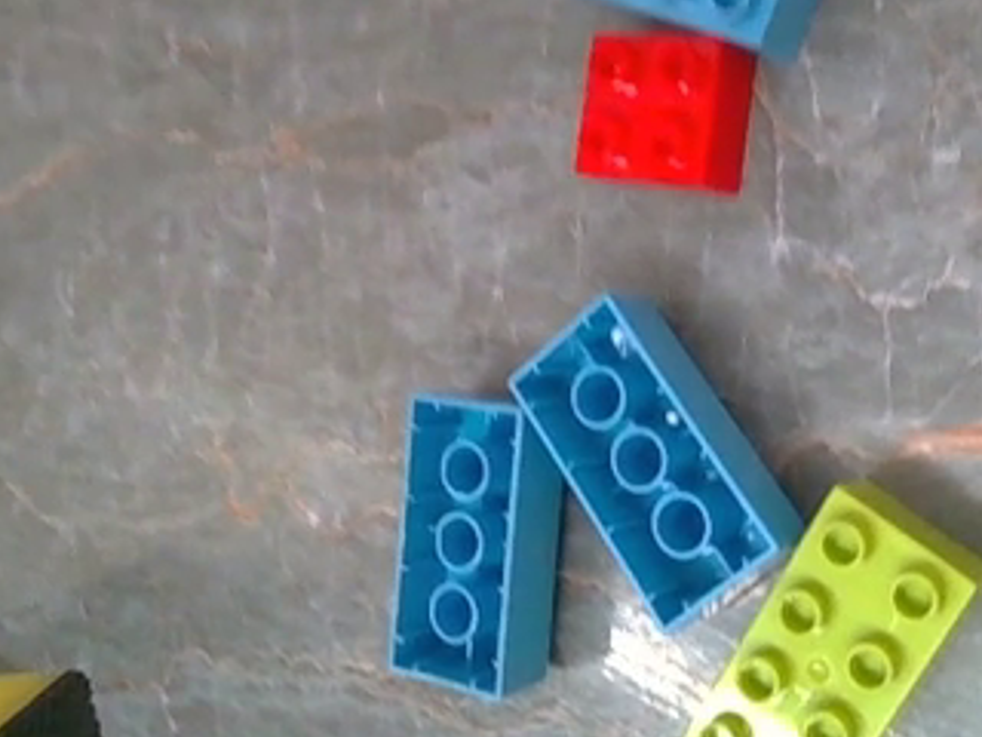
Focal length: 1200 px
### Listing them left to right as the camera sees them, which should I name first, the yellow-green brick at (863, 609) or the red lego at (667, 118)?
The red lego

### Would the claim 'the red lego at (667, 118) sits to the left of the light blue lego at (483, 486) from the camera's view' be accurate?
No

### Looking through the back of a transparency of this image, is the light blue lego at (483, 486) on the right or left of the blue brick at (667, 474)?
Right

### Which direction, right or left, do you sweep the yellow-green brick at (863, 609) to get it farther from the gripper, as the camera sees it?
Right

